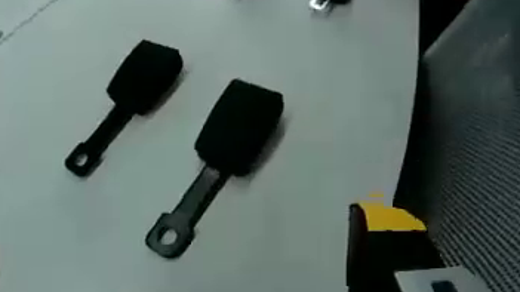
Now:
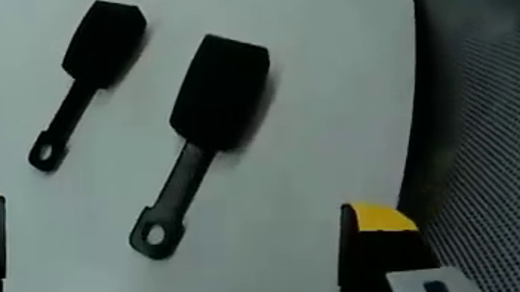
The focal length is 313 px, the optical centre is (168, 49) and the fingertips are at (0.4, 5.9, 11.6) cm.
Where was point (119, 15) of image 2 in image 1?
[161, 55]
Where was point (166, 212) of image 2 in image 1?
[181, 219]
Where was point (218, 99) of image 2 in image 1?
[238, 131]
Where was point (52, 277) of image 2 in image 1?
[68, 266]
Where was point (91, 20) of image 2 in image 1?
[136, 55]
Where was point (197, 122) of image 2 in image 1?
[217, 149]
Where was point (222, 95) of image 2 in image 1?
[242, 128]
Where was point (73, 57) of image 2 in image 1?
[116, 84]
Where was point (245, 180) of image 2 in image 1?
[252, 200]
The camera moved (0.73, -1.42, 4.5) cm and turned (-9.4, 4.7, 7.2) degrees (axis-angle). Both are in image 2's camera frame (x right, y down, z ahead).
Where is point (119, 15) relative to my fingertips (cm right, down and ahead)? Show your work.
In image 1: (161, 55)
Lens distortion: too large to triangulate
Depth: about 26.4 cm
Right of the camera = (x - centre x) * depth / focal length = (119 - 168) * 26.4 / 313 = -4.1 cm
Down from the camera = (y - centre y) * depth / focal length = (15 - 49) * 26.4 / 313 = -2.9 cm
Offset = (right, down, depth) - fingertips = (-4.1, -2.9, 26.4) - (0.4, 5.9, 11.6) = (-4.5, -8.8, 14.8) cm
Between the fingers? no
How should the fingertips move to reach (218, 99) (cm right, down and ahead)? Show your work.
In image 1: (238, 131)
Lens distortion: too large to triangulate
Depth: about 19.5 cm
Right of the camera = (x - centre x) * depth / focal length = (218 - 168) * 19.5 / 313 = 3.1 cm
Down from the camera = (y - centre y) * depth / focal length = (99 - 49) * 19.5 / 313 = 3.1 cm
Offset = (right, down, depth) - fingertips = (3.1, 3.1, 19.5) - (0.4, 5.9, 11.6) = (2.7, -2.8, 7.9) cm
Between the fingers? no
